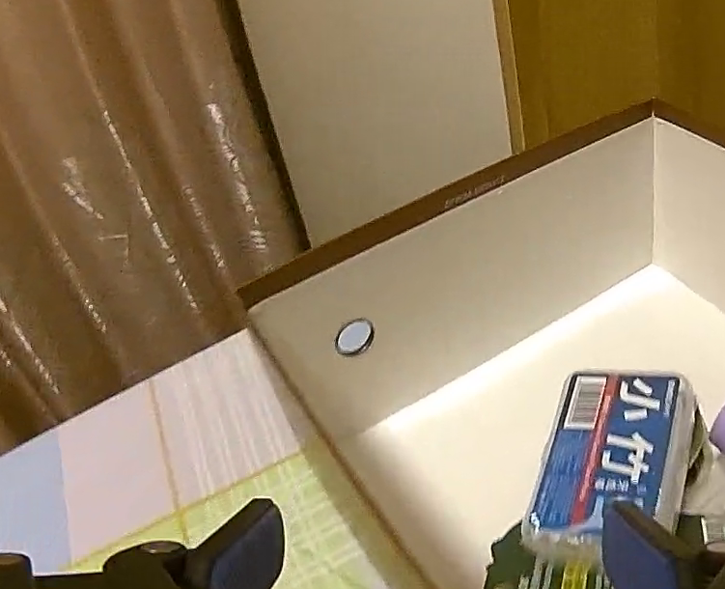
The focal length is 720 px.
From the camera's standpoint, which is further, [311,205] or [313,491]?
[311,205]

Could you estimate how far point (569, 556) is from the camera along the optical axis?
252 mm

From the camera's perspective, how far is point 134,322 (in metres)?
1.415

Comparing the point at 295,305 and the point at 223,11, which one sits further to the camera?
the point at 223,11

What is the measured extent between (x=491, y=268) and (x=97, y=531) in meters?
0.257

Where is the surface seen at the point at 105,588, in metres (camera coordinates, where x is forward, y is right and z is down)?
(0.088, -0.036, 0.039)

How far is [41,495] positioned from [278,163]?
3.365ft

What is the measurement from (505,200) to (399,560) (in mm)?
198

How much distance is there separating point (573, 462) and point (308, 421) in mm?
107

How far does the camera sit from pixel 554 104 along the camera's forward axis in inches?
20.96

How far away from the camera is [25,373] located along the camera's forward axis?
1.350 meters

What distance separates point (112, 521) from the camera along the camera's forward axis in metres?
0.368

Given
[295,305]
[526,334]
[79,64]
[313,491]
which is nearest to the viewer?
[295,305]

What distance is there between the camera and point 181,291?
55.72 inches

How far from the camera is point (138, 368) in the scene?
57.98 inches

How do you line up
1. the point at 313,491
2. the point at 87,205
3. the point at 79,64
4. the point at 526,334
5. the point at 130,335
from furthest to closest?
the point at 130,335 > the point at 87,205 > the point at 79,64 > the point at 526,334 > the point at 313,491

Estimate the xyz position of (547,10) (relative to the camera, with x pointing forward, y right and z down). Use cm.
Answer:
(48.6, 13.0, -21.0)

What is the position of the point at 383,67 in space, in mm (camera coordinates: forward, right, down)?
(720, 18, -235)

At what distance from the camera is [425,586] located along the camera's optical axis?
6.96 inches

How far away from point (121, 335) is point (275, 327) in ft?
3.939

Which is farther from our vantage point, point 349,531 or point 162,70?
point 162,70

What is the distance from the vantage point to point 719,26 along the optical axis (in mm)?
563

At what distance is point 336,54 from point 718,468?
0.679 m
